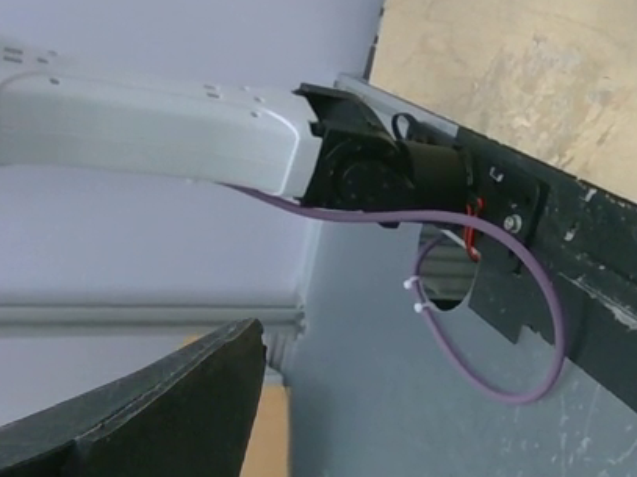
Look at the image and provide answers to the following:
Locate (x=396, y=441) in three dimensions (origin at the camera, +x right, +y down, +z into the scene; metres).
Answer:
(0.073, 0.188, 0.624)

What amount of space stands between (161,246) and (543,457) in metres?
0.492

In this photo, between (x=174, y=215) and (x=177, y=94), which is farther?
(x=174, y=215)

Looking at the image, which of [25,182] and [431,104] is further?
[25,182]

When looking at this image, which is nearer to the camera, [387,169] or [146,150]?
[146,150]

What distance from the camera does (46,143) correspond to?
1.330 ft

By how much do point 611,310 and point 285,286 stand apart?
511mm

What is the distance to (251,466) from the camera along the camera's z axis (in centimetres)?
77.0

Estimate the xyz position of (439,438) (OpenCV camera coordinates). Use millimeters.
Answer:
(101, 169, 561)

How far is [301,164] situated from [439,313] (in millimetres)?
198

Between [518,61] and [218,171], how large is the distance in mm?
236

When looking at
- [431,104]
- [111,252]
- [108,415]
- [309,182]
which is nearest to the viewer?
[108,415]

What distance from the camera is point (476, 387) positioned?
0.512 metres

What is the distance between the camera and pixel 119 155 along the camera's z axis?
0.423 m

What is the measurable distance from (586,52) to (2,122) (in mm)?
346

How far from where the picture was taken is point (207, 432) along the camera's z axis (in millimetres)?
122

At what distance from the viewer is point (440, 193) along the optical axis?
1.649ft

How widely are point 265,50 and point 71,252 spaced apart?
291 mm

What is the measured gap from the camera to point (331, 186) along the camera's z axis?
18.21 inches

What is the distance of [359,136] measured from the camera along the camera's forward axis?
450 mm

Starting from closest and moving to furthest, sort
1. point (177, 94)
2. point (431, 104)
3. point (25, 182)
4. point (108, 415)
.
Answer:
point (108, 415) → point (177, 94) → point (431, 104) → point (25, 182)

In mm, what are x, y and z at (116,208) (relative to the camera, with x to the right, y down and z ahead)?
(-203, -30, 763)

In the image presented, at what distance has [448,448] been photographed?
1.793 ft
